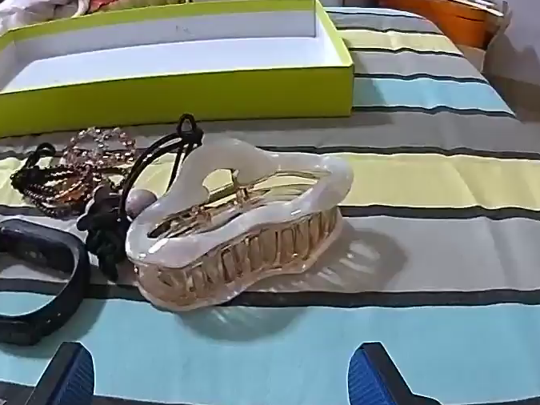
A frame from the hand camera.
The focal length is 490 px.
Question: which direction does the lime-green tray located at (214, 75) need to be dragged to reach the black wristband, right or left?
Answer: left

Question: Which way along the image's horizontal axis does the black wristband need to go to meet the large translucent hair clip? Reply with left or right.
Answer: right

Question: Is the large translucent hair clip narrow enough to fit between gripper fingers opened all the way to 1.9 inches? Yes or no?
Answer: no

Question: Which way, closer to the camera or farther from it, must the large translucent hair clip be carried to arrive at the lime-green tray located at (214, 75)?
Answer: farther

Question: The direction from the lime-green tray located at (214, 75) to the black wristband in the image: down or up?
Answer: down

